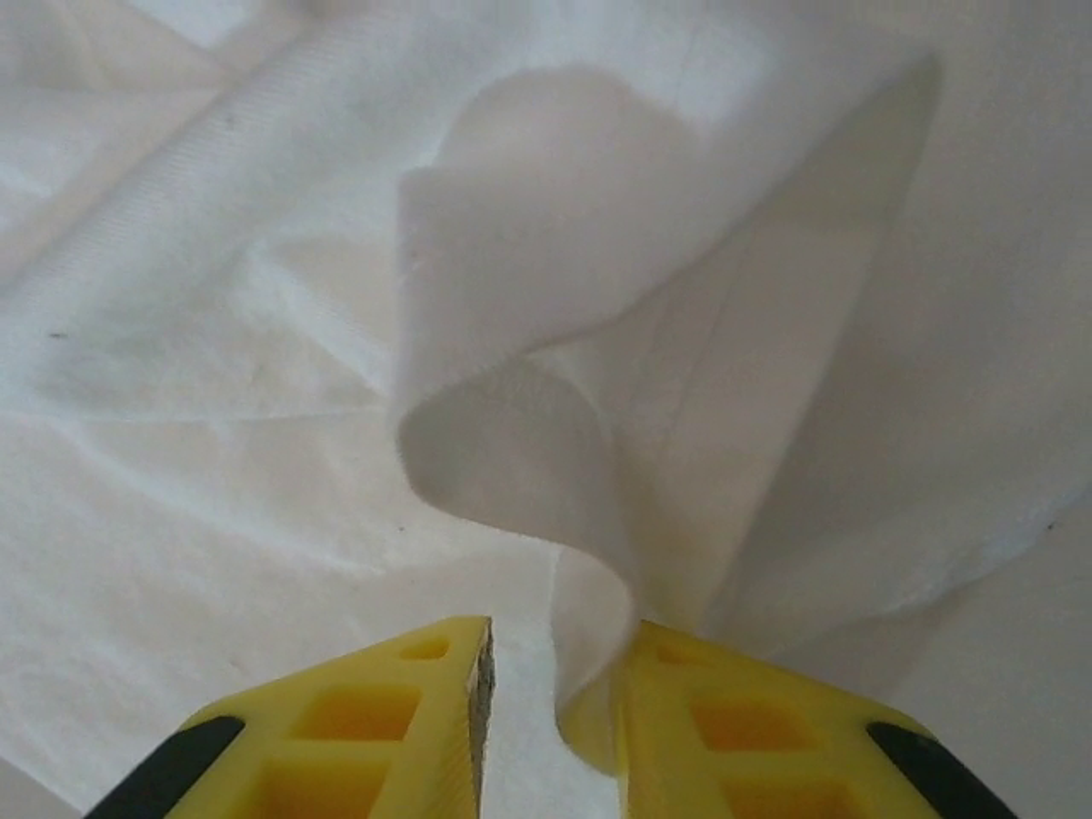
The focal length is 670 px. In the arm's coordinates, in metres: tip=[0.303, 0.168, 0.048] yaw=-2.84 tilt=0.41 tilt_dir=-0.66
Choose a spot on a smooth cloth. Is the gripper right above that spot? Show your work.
Smooth cloth: at (700, 297)
Going straight down, the gripper lands at: (586, 581)
Gap right in the image ≈ 0.017 m
Gap up in the image ≈ 0.049 m
Image right, in the arm's axes = (cos(yaw), sin(yaw)) = (cos(-2.84), sin(-2.84)) = (-0.955, -0.297)
Image up, in the arm's axes = (-sin(yaw), cos(yaw)) = (0.297, -0.955)
Move = gap right · image right + gap up · image up = 0.017 · (-0.955, -0.297) + 0.049 · (0.297, -0.955) = (-0.002, -0.052) m
New position = tip + move = (0.303, 0.168) + (-0.002, -0.052) = (0.301, 0.116) m
Distance to move = √((-0.002)² + (-0.052)²) = 0.052 m
Lined up (within 0.02 m)? 0.052 ≥ 0.02, so no
